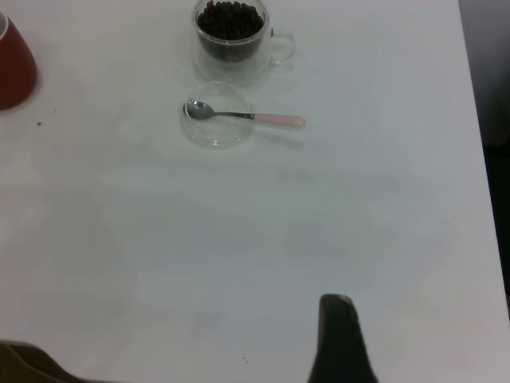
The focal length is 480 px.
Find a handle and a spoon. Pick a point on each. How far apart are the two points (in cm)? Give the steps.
Handle: pixel (292, 121), depth ≈ 58.1 cm
Spoon: pixel (199, 111), depth ≈ 58.5 cm
Offset across the image ≈ 11.3 cm
Depth offset = 58.5 - 58.1 = 0.4 cm
Total distance = √(offset across the image² + depth offset²) = √(11.3² + 0.4²) = 11.3 cm
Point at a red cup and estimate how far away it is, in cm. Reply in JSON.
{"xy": [18, 68], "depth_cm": 54.2}
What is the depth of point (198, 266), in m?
0.50
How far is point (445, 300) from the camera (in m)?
0.49
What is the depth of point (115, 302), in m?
0.47
